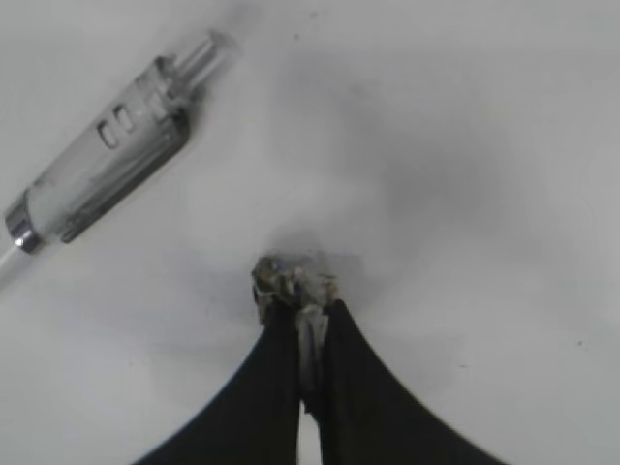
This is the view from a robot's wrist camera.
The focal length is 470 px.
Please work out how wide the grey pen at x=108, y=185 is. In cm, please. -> ~1.6 centimeters.
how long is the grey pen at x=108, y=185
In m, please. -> ~0.065 meters.
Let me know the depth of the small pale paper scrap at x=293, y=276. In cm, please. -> ~11.5 centimeters.
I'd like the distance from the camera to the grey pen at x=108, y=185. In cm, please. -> ~10.2 centimeters.
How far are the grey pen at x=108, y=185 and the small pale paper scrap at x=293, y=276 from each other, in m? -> ~0.046 meters.
